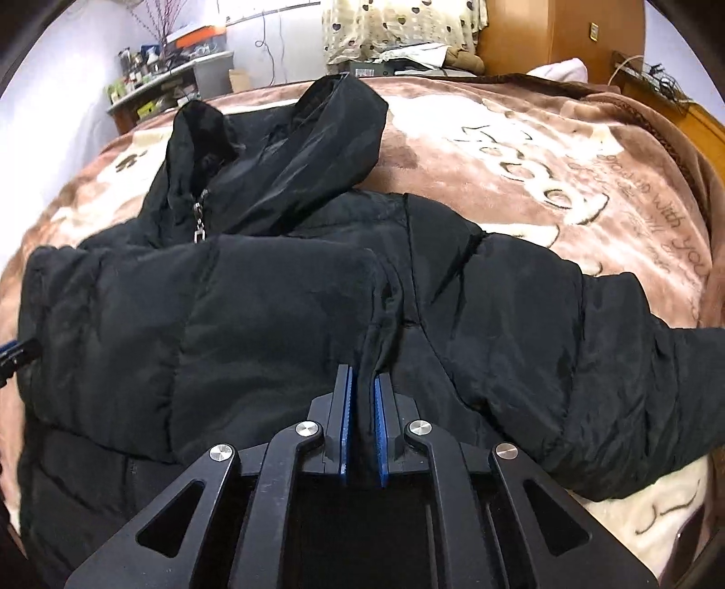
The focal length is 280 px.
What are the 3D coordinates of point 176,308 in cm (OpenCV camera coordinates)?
(-9.8, 0.2, 12.6)

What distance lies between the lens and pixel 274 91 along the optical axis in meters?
0.649

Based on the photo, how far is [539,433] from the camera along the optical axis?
0.103m

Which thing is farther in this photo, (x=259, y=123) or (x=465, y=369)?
(x=259, y=123)

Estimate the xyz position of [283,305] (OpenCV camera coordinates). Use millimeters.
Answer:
(-37, 0, 130)

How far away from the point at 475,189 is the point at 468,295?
19.1 cm

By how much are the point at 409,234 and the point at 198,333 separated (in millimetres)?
138

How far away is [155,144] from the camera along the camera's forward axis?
501 millimetres

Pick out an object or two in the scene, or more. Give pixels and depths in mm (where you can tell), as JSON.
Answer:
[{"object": "spotted curtain", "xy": [399, 27]}, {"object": "black puffer jacket", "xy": [281, 317], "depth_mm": 127}]

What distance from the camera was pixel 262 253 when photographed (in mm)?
143

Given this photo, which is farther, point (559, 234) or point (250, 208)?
point (559, 234)

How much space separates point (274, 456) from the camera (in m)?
0.063

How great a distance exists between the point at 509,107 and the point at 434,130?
0.398 m

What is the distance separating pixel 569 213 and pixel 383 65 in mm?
1331

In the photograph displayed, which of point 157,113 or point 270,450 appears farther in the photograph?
point 157,113

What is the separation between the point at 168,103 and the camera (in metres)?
0.996

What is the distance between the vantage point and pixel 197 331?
12.2 centimetres

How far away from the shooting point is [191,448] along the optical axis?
104 millimetres
